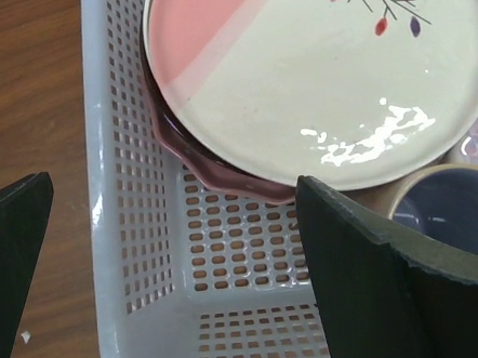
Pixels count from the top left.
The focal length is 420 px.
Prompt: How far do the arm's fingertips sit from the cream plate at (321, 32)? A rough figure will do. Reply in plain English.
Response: The cream plate is 6 inches away.

